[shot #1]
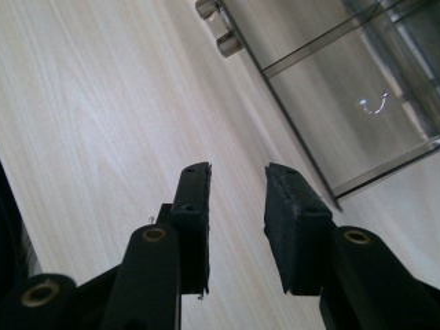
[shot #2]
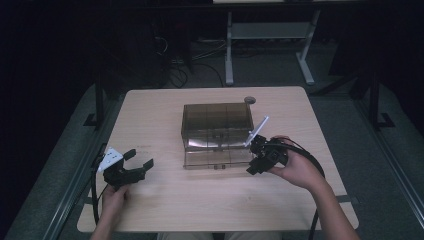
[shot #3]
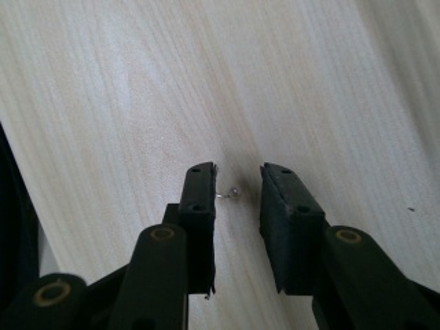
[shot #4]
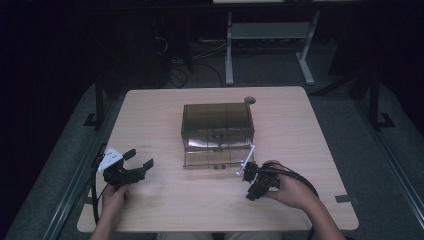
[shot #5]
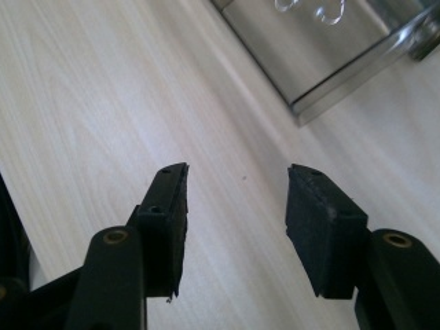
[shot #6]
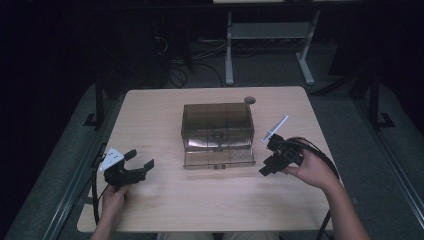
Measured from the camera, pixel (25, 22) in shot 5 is 8.5 inches away.
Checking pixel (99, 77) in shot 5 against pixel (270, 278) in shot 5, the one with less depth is pixel (270, 278) in shot 5.
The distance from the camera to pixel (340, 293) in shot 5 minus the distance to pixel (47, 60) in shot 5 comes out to -5.5 inches.
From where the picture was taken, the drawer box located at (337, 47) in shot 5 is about 7.1 inches away.
